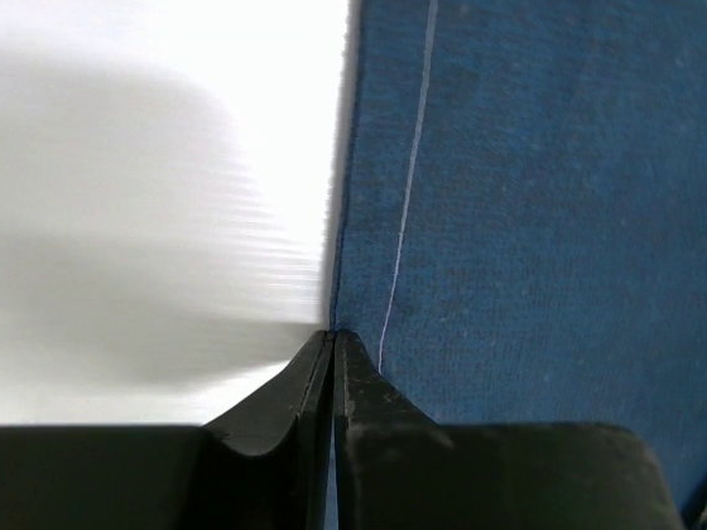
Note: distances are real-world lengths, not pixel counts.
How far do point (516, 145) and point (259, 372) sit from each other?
0.099 metres

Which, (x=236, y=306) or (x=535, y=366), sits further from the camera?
(x=535, y=366)

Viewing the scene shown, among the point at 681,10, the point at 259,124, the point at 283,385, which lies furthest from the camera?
the point at 681,10

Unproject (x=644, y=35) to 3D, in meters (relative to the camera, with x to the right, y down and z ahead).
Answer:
(0.084, -0.066, 0.143)

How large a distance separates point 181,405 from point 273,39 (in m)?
0.101

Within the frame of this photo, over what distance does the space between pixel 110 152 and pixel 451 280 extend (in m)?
0.098

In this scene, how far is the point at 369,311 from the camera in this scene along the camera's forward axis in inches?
5.71

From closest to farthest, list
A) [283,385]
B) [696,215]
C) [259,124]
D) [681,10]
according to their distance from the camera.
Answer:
[283,385] → [259,124] → [681,10] → [696,215]

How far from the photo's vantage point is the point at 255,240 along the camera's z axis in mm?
131

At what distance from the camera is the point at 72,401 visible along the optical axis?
13.1cm

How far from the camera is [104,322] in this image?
127 millimetres

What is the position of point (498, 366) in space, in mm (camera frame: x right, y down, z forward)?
(49, 34, 165)

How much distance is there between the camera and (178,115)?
117 mm

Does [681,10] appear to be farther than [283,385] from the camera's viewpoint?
Yes

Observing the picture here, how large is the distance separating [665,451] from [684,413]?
0.019 meters

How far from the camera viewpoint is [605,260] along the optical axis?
0.164 m

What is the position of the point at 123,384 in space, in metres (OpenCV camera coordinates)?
(-0.063, 0.033, 0.134)

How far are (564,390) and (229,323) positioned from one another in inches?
4.83

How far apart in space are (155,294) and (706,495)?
25.9 cm

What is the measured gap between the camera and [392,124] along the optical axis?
0.428 ft

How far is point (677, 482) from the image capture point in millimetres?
218

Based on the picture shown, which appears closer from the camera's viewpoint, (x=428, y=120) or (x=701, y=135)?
(x=428, y=120)

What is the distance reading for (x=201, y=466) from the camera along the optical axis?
0.106ft
